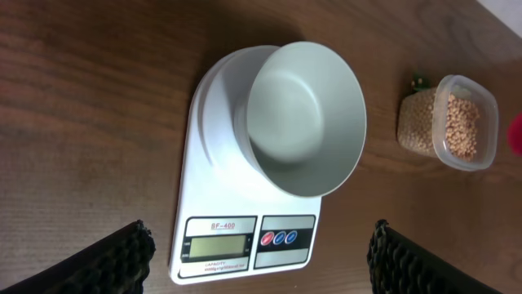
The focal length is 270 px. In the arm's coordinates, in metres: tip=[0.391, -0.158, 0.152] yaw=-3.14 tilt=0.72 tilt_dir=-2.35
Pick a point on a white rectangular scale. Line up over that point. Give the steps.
White rectangular scale: at (245, 229)
Spot straight below the gripper: (166, 189)
Gap right in the image ≈ 0.069 m
Gap up in the image ≈ -0.039 m
Image right, in the arm's axes = (cos(yaw), sin(yaw)) = (cos(-3.14), sin(-3.14)) = (-1.000, -0.002)
Image up, in the arm's axes = (-sin(yaw), cos(yaw)) = (0.002, -1.000)
Move = gap right · image right + gap up · image up = 0.069 · (-1.000, -0.002) + (-0.039) · (0.002, -1.000) = (-0.069, 0.039) m
Goal = tip + move = (0.391, -0.158) + (-0.069, 0.039) = (0.322, -0.119) m
Length of the move = √((-0.069)² + 0.039²) = 0.079 m
Lined up to begin with (within 0.02 m)? 0.079 ≥ 0.02, so no
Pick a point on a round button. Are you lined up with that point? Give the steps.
Round button: at (292, 235)
Spot straight below the gripper: (166, 189)
Gap right in the image ≈ 0.125 m
Gap up in the image ≈ -0.054 m
Image right, in the arm's axes = (cos(yaw), sin(yaw)) = (cos(-3.14), sin(-3.14)) = (-1.000, -0.002)
Image up, in the arm's axes = (-sin(yaw), cos(yaw)) = (0.002, -1.000)
Move = gap right · image right + gap up · image up = 0.125 · (-1.000, -0.002) + (-0.054) · (0.002, -1.000) = (-0.125, 0.054) m
Goal = tip + move = (0.391, -0.158) + (-0.125, 0.054) = (0.266, -0.104) m
Length of the move = √((-0.125)² + 0.054²) = 0.136 m
Lined up (within 0.02 m)? 0.136 ≥ 0.02, so no
